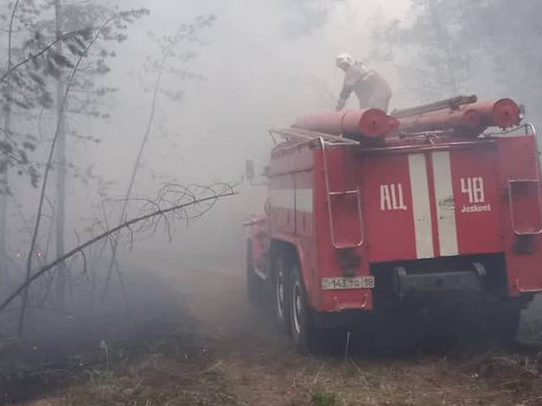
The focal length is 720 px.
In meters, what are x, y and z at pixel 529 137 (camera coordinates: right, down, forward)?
(2.70, -0.69, 7.33)

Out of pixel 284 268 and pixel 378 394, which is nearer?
pixel 378 394

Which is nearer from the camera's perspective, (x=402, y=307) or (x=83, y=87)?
(x=402, y=307)

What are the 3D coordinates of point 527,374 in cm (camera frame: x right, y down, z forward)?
(244, 164, 671)

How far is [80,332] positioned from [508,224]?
6965mm

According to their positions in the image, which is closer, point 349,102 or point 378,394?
point 378,394

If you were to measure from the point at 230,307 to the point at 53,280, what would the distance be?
563 cm

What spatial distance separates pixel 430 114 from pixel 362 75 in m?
2.07

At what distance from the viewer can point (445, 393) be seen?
6461 millimetres

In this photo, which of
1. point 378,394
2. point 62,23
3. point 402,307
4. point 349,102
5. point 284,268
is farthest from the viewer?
point 349,102

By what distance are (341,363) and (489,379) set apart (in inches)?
64.5

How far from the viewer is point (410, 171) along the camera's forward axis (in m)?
7.38

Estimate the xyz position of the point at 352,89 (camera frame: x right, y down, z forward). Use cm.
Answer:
(115, -160, 1011)

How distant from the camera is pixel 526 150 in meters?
7.33

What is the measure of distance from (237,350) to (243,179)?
7.44ft

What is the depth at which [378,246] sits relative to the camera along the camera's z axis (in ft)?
24.1

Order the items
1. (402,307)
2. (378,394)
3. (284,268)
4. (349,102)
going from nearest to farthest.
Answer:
(378,394)
(402,307)
(284,268)
(349,102)

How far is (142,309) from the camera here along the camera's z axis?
13.2 meters

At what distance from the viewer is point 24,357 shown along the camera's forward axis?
31.4 ft

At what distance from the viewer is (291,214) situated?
8.68 metres

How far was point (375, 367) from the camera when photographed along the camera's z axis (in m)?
7.42

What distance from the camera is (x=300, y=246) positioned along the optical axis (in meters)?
8.09

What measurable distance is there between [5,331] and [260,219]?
4472mm
